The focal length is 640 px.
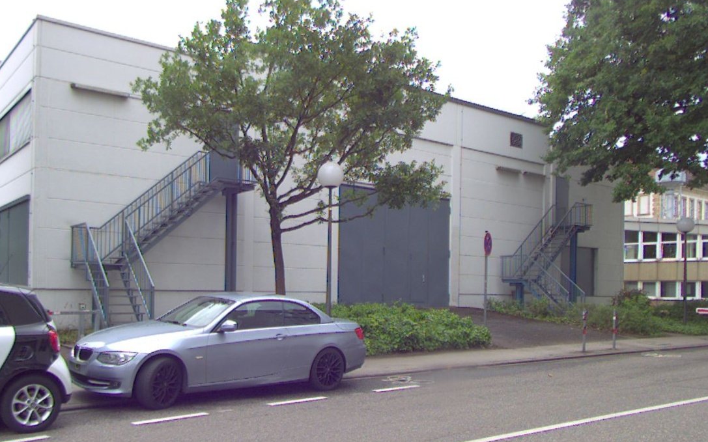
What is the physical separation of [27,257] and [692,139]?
2116cm

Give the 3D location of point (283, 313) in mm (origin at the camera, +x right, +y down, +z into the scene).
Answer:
(-1117, 1406, 10010)

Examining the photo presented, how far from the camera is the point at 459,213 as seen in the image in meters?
26.8

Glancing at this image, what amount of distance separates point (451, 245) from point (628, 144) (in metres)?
7.46

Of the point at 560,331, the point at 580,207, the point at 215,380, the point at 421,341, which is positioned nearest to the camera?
the point at 215,380

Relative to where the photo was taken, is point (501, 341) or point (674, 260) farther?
point (674, 260)

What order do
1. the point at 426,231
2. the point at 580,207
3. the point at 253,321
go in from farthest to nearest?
1. the point at 580,207
2. the point at 426,231
3. the point at 253,321

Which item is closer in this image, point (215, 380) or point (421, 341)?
point (215, 380)

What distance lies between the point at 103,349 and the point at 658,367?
989 cm

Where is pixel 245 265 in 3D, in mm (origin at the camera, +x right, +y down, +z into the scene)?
(-3433, 1330, 19882)

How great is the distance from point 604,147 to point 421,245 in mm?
7127

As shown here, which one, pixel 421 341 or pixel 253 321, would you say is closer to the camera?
pixel 253 321

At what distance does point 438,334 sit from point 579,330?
21.9 ft

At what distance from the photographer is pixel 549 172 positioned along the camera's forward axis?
30.8m

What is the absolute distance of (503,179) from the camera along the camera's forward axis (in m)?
28.8

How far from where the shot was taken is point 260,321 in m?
8.90

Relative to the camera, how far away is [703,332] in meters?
21.5

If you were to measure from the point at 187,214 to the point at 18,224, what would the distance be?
4599 mm

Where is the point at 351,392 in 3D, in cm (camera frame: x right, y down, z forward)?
(-4, 227, 874)

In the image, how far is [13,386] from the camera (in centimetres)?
608

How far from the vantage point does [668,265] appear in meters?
45.3

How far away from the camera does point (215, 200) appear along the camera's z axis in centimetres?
1915

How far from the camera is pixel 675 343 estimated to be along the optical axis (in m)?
18.1
